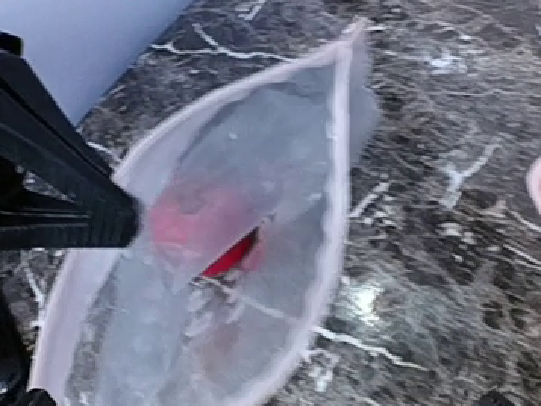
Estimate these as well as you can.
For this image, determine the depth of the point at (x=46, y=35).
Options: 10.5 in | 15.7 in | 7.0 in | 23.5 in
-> 23.5 in
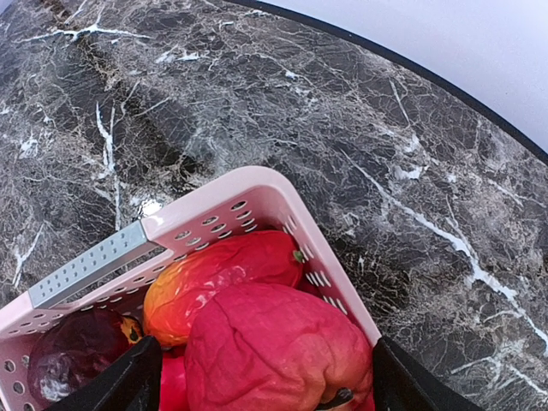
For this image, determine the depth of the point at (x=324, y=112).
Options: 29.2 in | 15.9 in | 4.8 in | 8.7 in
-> 8.7 in
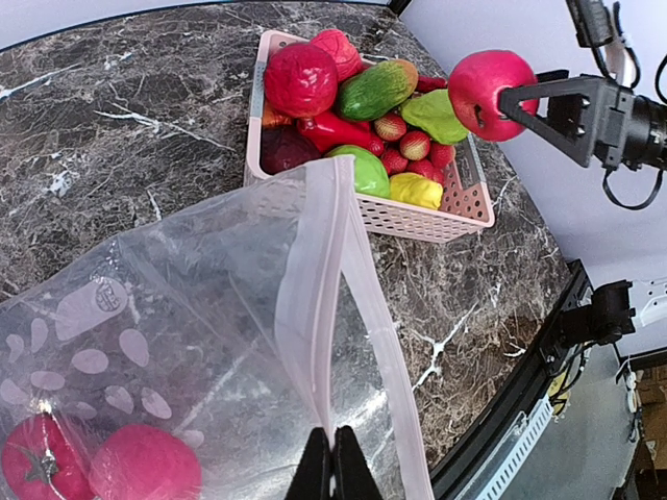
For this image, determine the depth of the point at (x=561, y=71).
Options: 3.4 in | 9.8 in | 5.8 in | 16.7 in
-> 9.8 in
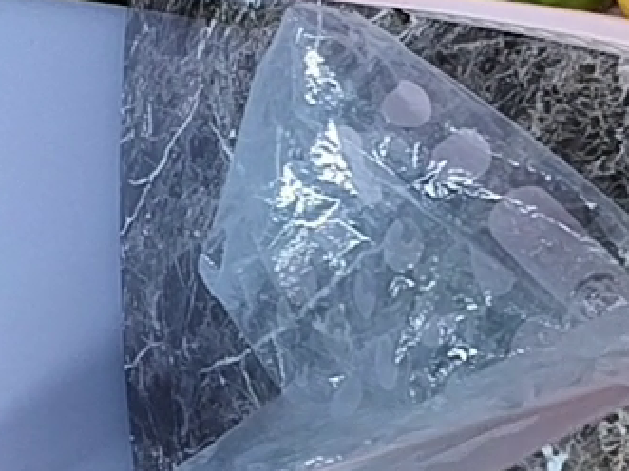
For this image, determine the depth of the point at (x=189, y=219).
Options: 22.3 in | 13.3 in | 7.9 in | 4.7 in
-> 22.3 in
